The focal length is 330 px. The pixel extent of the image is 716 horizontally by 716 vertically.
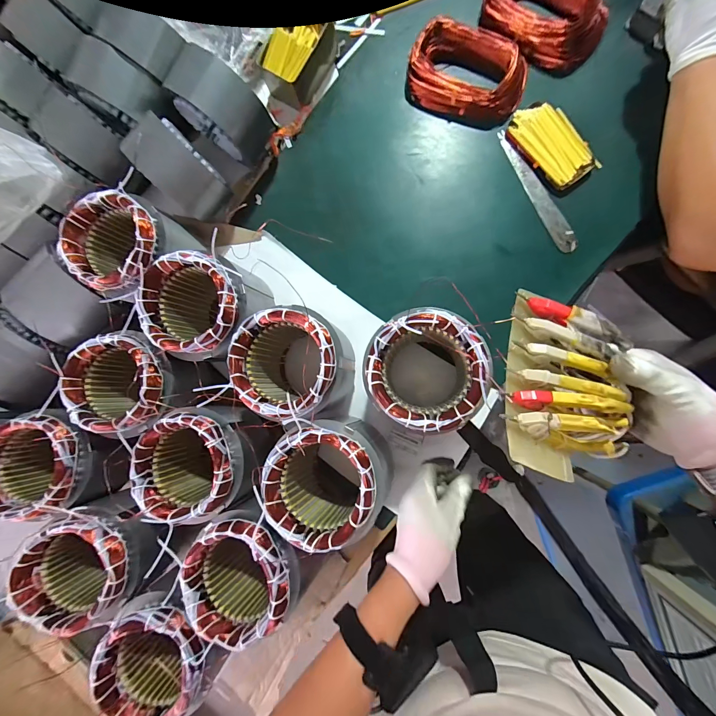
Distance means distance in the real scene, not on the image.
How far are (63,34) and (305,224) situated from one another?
49.6 centimetres

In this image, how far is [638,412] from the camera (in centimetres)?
31.8

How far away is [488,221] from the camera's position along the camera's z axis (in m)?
0.54

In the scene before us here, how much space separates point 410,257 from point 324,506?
0.42m

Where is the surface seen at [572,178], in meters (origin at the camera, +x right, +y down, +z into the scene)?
(0.338, -0.283, 0.517)

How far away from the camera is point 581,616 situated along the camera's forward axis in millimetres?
478

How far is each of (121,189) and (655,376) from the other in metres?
0.69

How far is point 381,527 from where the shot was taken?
1.643 ft

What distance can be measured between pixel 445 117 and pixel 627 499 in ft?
2.46

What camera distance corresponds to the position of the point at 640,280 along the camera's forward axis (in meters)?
0.82

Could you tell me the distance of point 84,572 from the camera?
0.50 meters

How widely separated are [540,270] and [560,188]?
134mm

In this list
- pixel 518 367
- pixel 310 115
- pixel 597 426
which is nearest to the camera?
pixel 597 426

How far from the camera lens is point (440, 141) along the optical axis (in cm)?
56.1

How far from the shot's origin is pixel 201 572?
1.425 feet

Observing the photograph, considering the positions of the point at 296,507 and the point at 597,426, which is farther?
the point at 296,507

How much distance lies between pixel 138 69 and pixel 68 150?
0.17 meters

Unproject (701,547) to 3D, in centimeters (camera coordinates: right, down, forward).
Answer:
(31.0, 17.1, 29.7)

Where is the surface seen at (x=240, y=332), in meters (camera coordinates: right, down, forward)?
(-0.153, -0.033, 0.427)

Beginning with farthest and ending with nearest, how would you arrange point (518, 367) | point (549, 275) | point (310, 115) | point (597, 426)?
1. point (310, 115)
2. point (549, 275)
3. point (518, 367)
4. point (597, 426)

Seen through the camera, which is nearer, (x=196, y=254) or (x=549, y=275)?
(x=196, y=254)

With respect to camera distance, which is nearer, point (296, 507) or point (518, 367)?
point (518, 367)

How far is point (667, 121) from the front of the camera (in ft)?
1.53
